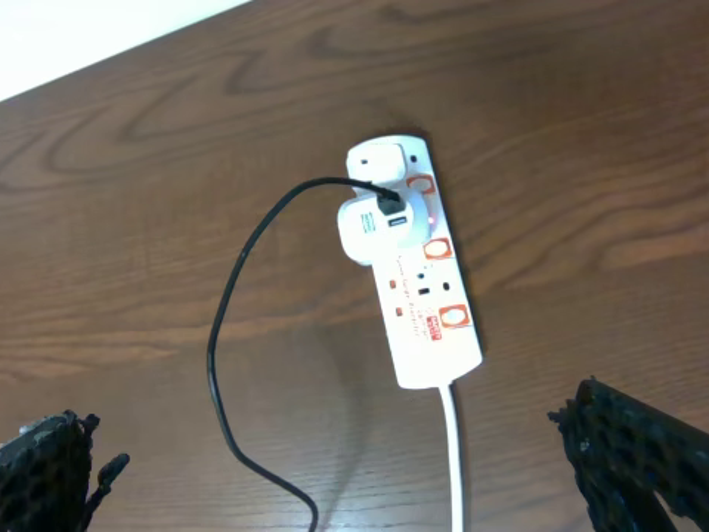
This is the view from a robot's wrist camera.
How far do I shift left or right to line up with the white socket near (418,281) in inches?
=> right: 3.3 inches
Depth estimate for the white socket near (418,281), please. I need it in inches.
=> 14.7 inches
